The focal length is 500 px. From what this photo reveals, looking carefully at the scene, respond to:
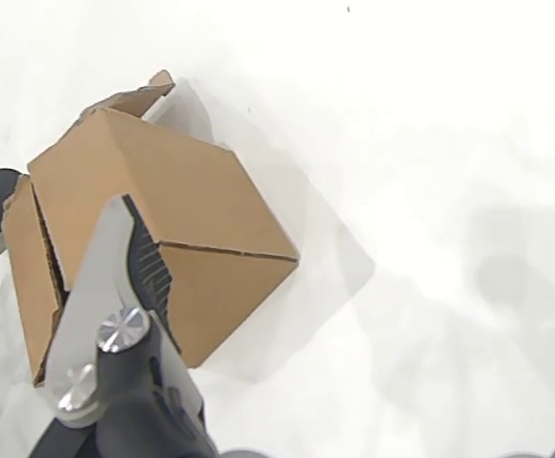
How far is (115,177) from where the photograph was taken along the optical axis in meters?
0.211

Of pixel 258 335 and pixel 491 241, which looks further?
pixel 258 335

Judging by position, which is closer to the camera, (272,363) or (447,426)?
(447,426)

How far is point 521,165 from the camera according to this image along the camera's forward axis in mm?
187

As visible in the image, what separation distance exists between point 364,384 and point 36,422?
0.725 ft

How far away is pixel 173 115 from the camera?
313mm

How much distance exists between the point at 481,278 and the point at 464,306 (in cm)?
1.3

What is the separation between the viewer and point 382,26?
237 mm

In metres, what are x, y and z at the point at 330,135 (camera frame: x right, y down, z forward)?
(0.028, -0.045, 0.244)

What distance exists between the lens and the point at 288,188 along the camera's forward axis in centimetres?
25.4

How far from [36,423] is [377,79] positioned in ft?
0.936

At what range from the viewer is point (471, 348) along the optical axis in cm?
19.0

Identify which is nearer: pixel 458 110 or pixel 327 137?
pixel 458 110

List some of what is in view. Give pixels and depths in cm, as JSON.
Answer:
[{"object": "carton", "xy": [182, 193], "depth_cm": 22.0}]

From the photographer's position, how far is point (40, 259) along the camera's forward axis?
233mm

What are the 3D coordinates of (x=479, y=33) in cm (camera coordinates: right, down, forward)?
(9.1, -8.6, 20.6)

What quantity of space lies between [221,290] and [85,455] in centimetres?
14.0

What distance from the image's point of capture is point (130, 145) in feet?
0.728
